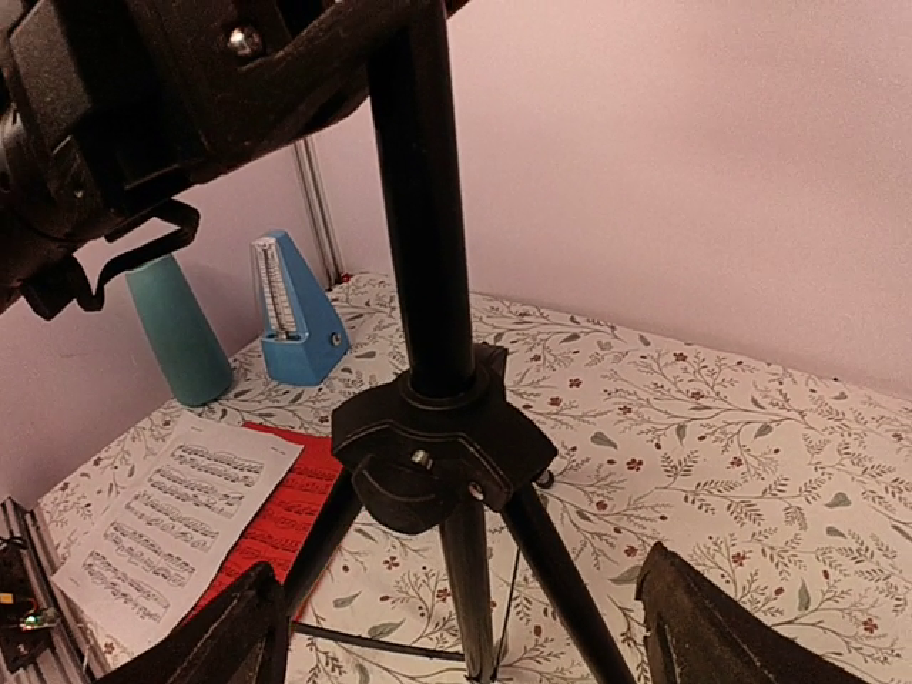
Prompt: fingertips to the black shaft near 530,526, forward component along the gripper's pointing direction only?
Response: 3.8 cm

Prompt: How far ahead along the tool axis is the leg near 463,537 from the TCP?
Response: 6.6 cm

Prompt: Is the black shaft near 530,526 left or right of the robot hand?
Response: right

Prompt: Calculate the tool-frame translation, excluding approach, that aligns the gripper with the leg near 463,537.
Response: right by 0.1 cm and down by 5.8 cm

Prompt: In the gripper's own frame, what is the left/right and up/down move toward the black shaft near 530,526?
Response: right by 2.1 cm and down by 2.1 cm

